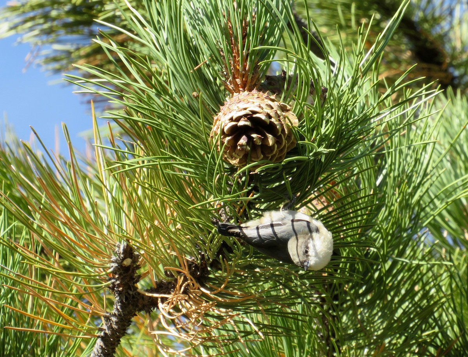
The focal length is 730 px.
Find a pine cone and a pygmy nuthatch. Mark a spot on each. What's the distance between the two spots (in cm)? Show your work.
Pine cone: at (253, 128), depth ≈ 54.6 cm
Pygmy nuthatch: at (286, 237), depth ≈ 58.5 cm
Gap in the image plane ≈ 8.9 cm
Depth gap = 58.5 - 54.6 = 3.9 cm
Total distance = sqrt(gap in the image plane^2 + depth gap^2) = sqrt(8.9^2 + 3.9^2) = 9.7 cm
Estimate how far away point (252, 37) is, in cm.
59.2
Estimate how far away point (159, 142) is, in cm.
57.6
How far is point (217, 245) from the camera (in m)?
0.59
